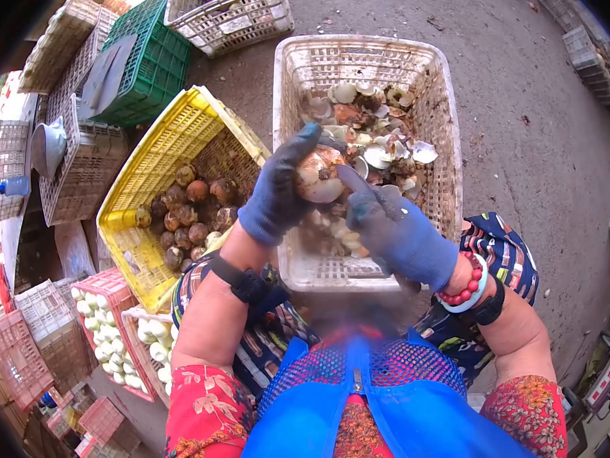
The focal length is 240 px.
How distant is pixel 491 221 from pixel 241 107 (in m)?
0.759

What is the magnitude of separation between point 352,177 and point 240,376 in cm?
33.3

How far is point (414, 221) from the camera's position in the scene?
207 mm

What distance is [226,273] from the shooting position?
25.7cm

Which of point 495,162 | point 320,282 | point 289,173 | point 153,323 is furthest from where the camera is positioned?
point 495,162

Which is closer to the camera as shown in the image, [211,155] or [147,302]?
[147,302]

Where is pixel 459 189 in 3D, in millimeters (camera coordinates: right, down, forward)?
(293, -80, 374)

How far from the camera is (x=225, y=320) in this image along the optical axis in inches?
9.66

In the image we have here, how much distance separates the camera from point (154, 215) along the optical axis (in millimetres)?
688

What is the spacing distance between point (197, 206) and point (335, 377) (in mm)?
676

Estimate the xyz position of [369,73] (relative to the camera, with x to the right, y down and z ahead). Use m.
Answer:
(0.161, -0.409, 0.500)

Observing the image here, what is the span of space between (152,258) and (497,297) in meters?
0.847

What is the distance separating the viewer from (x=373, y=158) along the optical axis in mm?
468

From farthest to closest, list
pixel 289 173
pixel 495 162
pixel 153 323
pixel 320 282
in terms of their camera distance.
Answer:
pixel 495 162, pixel 153 323, pixel 320 282, pixel 289 173

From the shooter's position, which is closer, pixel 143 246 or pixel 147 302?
pixel 147 302

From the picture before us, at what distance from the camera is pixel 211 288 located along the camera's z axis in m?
0.250

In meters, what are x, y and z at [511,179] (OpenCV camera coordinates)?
(0.765, -0.203, 0.610)

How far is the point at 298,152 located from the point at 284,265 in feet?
0.833

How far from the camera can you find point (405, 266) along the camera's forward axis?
0.203 metres

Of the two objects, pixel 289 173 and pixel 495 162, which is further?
pixel 495 162

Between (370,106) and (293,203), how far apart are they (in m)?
0.490

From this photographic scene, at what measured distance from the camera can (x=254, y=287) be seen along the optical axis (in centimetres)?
26.2

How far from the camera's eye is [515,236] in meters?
0.274
